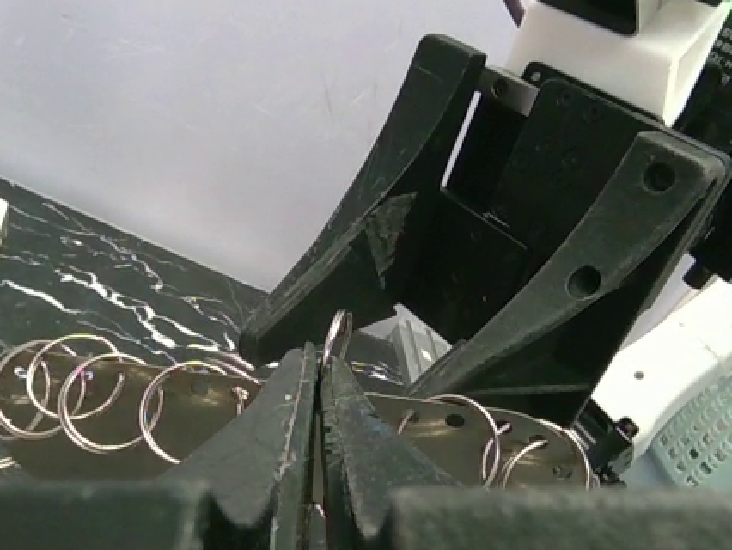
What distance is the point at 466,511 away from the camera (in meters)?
0.033

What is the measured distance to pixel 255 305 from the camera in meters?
0.658

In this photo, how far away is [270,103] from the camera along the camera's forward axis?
637mm

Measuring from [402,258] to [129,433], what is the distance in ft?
0.388

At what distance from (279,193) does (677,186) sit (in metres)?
0.536

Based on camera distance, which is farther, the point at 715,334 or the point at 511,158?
the point at 715,334

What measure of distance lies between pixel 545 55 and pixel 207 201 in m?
0.507

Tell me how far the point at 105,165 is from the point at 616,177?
1.884ft

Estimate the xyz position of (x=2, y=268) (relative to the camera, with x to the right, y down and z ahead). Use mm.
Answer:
(-282, -5, 504)

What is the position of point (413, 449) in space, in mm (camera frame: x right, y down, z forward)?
(6, 24, 91)

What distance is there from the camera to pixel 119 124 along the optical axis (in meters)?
0.634

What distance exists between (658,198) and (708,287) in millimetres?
386

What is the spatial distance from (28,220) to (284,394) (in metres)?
0.541

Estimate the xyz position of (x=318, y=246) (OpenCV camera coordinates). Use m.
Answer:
(-0.015, -0.009, 0.216)

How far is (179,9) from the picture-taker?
59.0 cm

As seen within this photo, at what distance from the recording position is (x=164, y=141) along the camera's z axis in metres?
0.645

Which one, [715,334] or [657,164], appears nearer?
[657,164]

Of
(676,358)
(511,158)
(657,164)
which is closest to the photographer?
(657,164)

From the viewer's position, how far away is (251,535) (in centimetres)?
4.2

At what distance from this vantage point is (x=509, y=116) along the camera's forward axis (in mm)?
226

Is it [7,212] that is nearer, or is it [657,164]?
[657,164]

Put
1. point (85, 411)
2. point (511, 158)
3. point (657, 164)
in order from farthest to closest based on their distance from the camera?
point (511, 158), point (657, 164), point (85, 411)

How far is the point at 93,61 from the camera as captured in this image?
0.604 m
